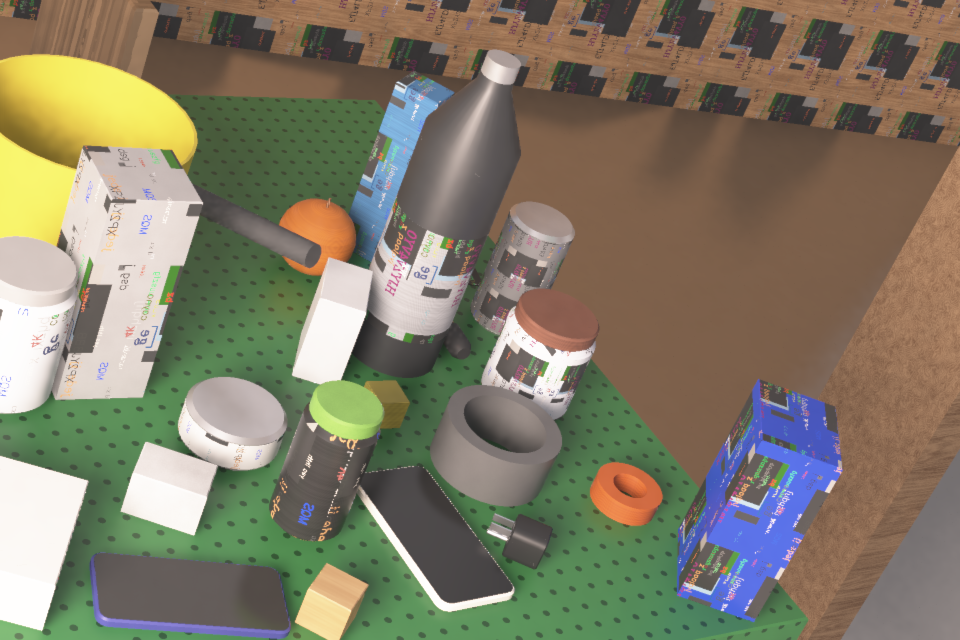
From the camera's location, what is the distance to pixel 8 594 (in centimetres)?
126.5

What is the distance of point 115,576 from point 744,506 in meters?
0.508

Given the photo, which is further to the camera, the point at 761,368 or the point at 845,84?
the point at 845,84

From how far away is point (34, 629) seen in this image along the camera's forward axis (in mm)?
1282

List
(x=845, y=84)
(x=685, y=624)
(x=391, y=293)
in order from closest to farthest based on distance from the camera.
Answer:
(x=685, y=624) → (x=391, y=293) → (x=845, y=84)

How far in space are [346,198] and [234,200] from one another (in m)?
0.131

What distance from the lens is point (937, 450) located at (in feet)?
8.807

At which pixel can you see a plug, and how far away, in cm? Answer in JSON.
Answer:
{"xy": [522, 539], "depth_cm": 150.5}

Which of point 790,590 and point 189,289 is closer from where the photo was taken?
point 189,289

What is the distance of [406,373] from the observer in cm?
167.9

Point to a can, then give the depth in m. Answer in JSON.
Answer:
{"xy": [521, 261], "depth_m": 1.744}

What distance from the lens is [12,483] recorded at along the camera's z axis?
132.7 cm

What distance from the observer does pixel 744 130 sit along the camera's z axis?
4641 millimetres

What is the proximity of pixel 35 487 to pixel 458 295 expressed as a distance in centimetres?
46.1

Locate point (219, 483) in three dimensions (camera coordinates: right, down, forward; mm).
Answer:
(-208, 130, 1475)

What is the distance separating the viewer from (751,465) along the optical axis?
4.864 ft

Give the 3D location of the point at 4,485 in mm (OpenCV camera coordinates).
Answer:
(-340, 118, 1323)

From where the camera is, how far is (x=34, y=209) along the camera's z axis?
5.181 feet

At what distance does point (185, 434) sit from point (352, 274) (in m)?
0.228
